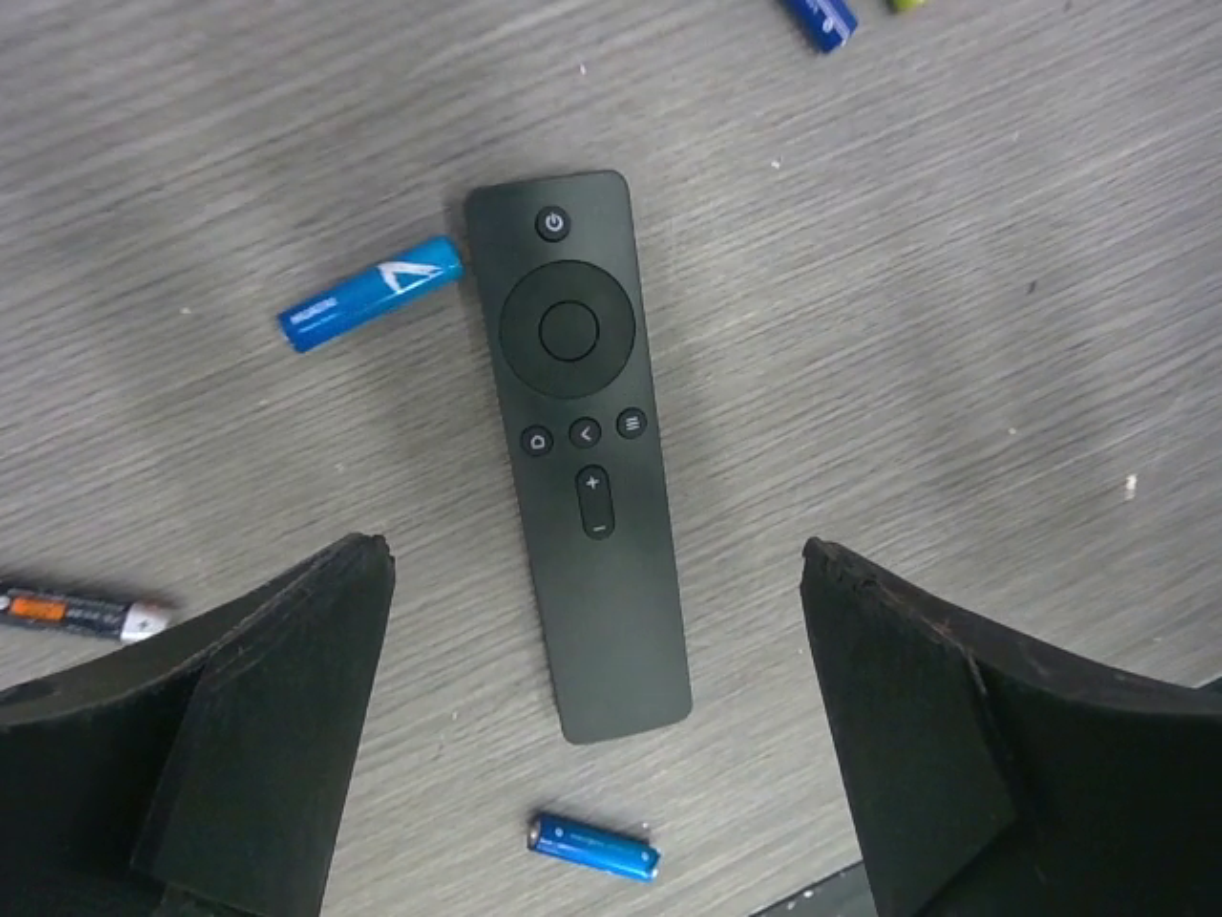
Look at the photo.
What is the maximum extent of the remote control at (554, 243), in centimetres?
approximately 14.9 centimetres

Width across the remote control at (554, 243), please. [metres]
approximately 0.037 metres

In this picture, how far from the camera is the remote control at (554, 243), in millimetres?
approximately 171 millimetres

